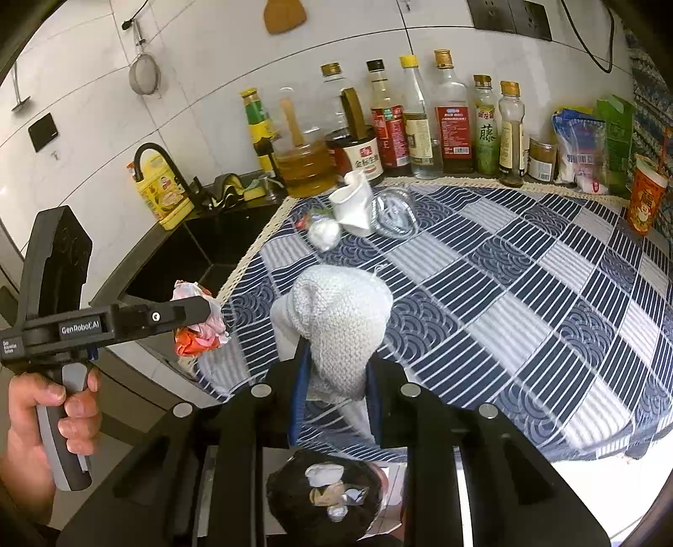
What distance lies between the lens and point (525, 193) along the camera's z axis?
350 millimetres

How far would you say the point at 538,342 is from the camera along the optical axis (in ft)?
0.63

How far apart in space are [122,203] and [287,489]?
89.0 cm

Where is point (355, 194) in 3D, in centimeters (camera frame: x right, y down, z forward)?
(2.8, -11.1, 32.3)

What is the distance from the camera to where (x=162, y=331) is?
0.454 feet

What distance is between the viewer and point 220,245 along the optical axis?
721mm

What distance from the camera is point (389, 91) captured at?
375mm

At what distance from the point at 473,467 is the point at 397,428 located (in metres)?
0.03

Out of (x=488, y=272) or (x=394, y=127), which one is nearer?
(x=488, y=272)

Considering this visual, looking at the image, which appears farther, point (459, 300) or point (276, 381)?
point (459, 300)

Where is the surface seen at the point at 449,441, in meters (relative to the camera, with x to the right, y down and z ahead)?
(0.031, 0.043, 0.054)

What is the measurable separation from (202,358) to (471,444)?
0.32 m

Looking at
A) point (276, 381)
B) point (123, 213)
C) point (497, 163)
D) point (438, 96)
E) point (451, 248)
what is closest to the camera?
point (276, 381)

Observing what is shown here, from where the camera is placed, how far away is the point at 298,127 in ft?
1.37

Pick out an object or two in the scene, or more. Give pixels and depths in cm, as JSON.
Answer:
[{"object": "wrapper ball", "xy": [197, 324], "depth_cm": 15.7}, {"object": "white knit cloth wad", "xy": [340, 324], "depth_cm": 9.8}, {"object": "dark bin", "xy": [323, 501], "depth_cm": 43.3}]

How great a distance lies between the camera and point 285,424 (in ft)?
0.22

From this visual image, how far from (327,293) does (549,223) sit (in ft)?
1.29

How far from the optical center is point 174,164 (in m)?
0.57
